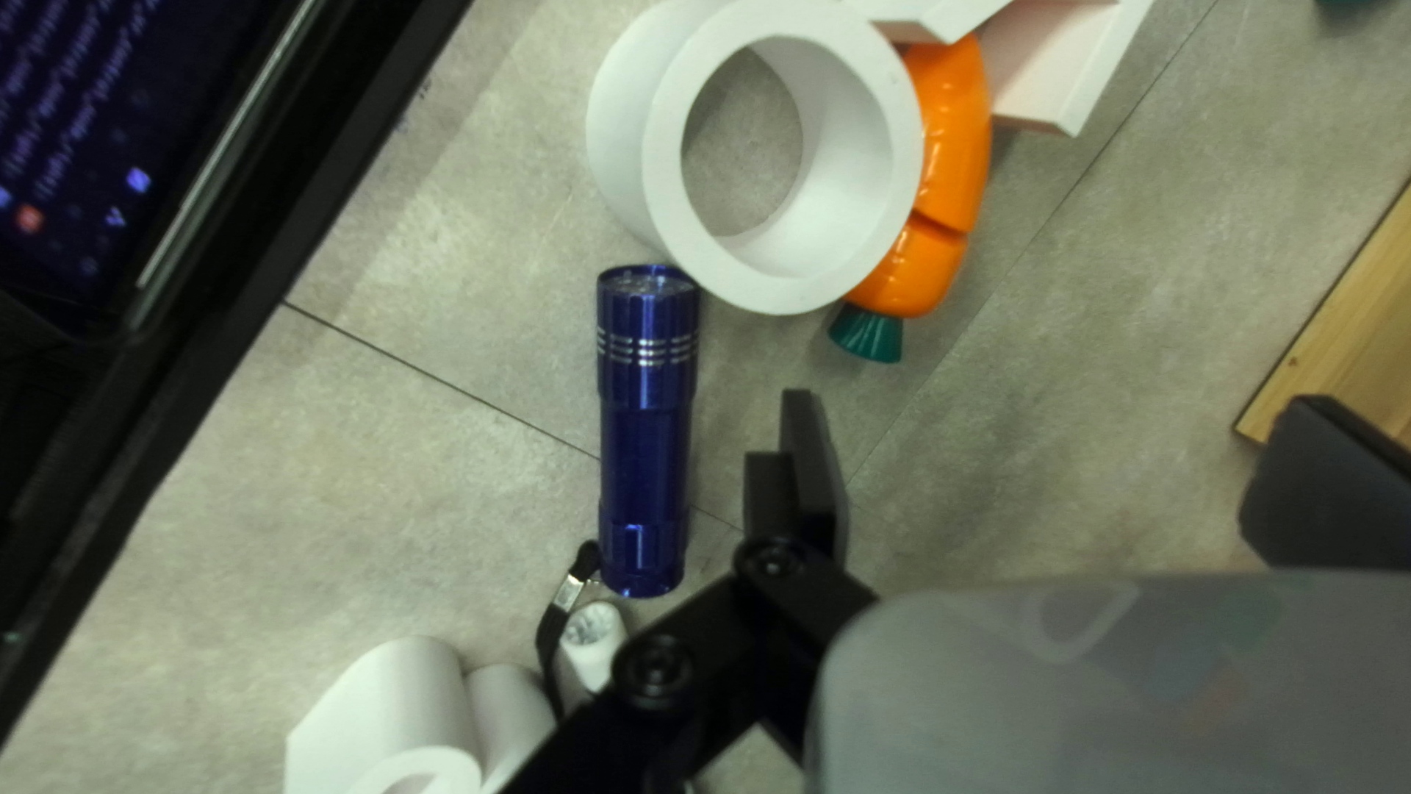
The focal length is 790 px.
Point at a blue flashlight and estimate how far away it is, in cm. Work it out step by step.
Location: (644, 440)
Edges: (648, 265), (648, 597)
Apparent span = 597 − 265 = 332 px
Real span ≈ 9.0 cm
Depth = focal length × real span ÷ apparent span = 790 × 9.0 ÷ 332 = 21.4 cm
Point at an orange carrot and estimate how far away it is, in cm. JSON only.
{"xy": [956, 148], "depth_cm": 18.6}
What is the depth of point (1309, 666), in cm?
7.2
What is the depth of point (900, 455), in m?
0.265
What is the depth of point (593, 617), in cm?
23.0
